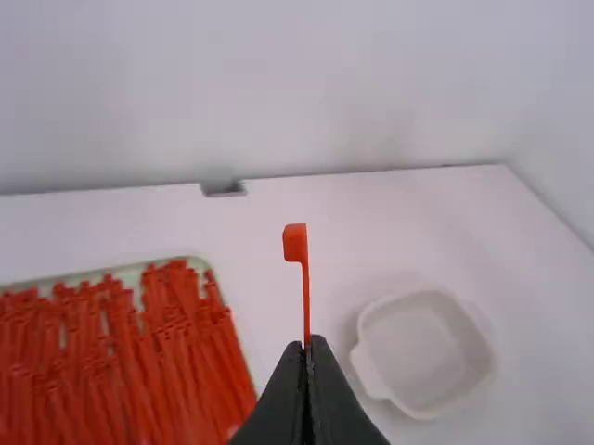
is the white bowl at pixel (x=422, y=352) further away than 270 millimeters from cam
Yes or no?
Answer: Yes.
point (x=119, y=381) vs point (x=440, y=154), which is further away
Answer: I think point (x=440, y=154).
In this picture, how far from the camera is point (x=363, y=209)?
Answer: The depth is 632 millimeters.
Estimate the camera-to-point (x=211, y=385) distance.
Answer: It's about 352 millimeters away.
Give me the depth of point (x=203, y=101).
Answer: Close to 454 millimeters.
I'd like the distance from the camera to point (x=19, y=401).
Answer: Roughly 290 millimeters.
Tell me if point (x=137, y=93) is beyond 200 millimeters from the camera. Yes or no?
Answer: Yes.
